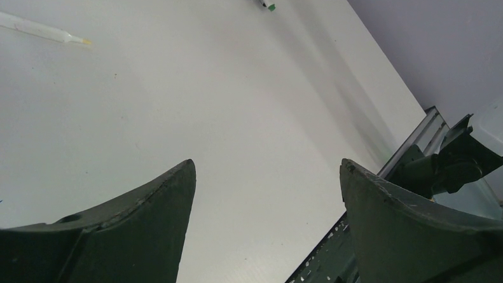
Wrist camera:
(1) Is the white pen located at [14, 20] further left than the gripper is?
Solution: Yep.
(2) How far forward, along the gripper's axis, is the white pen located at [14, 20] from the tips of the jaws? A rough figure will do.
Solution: 6in.
